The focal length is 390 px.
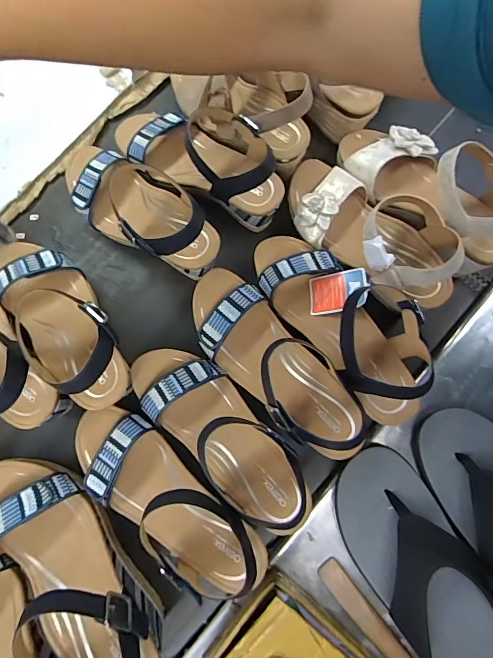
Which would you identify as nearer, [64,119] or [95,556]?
[95,556]

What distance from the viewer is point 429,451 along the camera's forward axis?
1.413 feet

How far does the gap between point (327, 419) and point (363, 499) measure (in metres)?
0.101

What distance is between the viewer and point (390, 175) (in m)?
0.498

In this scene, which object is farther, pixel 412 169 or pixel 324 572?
pixel 412 169

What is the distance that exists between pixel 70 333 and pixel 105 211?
16.2cm

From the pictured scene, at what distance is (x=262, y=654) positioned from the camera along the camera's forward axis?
13.92 inches

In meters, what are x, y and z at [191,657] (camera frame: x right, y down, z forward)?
(-0.058, 0.344, 0.410)

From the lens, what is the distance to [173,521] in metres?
0.396

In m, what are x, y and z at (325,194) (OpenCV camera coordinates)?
(0.093, -0.160, 0.464)

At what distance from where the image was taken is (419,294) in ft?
1.376

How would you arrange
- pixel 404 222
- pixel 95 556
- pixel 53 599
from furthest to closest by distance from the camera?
1. pixel 404 222
2. pixel 95 556
3. pixel 53 599

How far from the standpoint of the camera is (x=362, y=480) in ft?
1.396

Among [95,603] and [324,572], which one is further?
[324,572]

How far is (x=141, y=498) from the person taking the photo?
0.424m

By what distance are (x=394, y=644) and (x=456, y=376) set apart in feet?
0.942

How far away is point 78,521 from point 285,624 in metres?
0.230

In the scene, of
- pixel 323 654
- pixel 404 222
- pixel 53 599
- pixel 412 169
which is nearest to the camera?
pixel 53 599

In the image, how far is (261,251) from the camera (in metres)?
0.473

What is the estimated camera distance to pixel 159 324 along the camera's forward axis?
1.645 ft

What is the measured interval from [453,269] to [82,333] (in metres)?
0.388

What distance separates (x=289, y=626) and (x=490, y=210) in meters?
0.478

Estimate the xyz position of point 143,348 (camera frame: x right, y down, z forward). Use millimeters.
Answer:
(-129, 24, 492)
